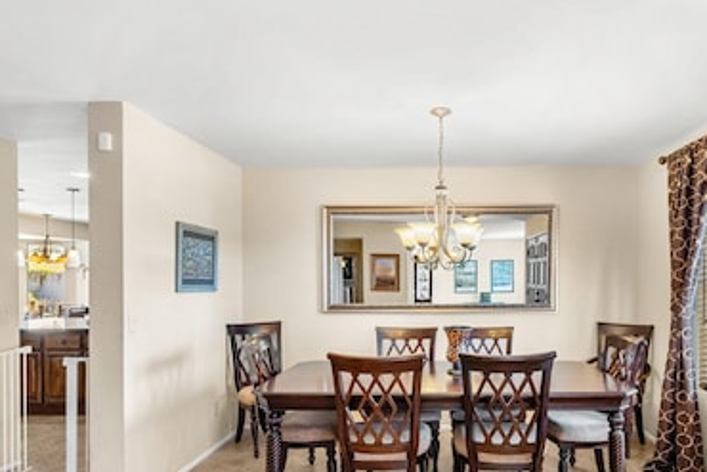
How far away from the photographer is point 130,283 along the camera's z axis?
10.6ft

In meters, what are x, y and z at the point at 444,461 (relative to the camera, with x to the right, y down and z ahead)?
(0.69, 1.69, 3.65)

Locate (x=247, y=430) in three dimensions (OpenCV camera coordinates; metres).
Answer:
(-0.92, 1.78, 4.74)

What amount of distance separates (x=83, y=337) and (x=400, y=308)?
3.27 metres

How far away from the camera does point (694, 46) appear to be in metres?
2.12

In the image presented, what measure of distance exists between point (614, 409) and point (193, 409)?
2913 mm

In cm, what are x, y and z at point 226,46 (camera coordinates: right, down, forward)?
(-52, -81, 245)

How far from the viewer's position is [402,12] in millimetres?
2027

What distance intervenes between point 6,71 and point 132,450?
6.84ft

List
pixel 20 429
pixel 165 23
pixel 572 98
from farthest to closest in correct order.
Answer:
pixel 20 429, pixel 572 98, pixel 165 23

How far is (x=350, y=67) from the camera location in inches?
101

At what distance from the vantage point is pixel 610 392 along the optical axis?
99.8 inches

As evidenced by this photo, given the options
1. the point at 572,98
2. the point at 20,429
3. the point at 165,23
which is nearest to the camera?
the point at 165,23

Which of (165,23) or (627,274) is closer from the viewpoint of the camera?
(165,23)

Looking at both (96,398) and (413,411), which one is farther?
(96,398)

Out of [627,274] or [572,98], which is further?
[627,274]

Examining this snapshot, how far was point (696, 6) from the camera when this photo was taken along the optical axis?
1814mm

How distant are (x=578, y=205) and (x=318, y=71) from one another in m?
2.81

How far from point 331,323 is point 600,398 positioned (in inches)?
103

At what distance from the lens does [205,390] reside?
4.10 metres

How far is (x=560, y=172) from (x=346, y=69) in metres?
2.62

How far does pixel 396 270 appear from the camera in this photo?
4638 mm

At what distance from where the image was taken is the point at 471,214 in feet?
14.5
